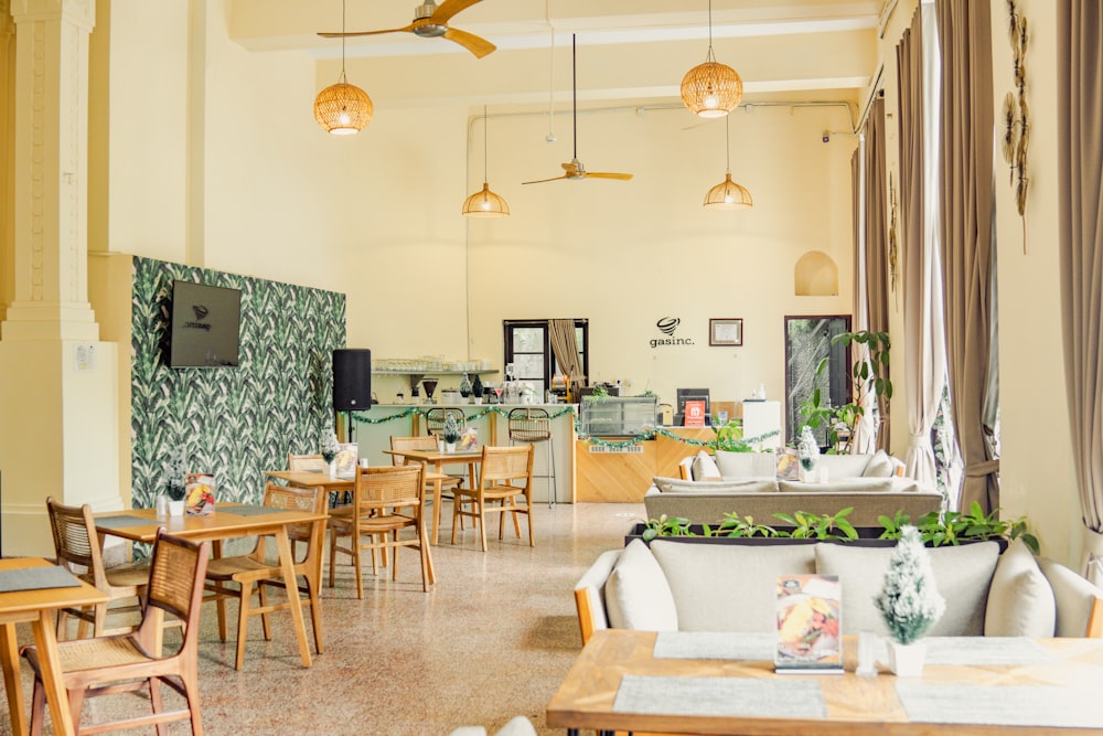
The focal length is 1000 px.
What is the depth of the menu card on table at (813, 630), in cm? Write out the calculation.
Endpoints: (808, 574), (808, 674)
Real size ≈ 26.9 cm
Apparent size = 674 - 574 = 100 px
Depth = focal length * real size / apparent size = 1000 * 26.9 / 100 = 269.0 cm
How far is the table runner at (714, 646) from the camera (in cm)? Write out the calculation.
Endpoints: (654, 644), (775, 647)
Real size ≈ 35.4 cm
Apparent size = sqrt((775 - 654)^2 + (647 - 644)^2) = 121 px
Depth = focal length * real size / apparent size = 1000 * 35.4 / 121 = 292.6 cm
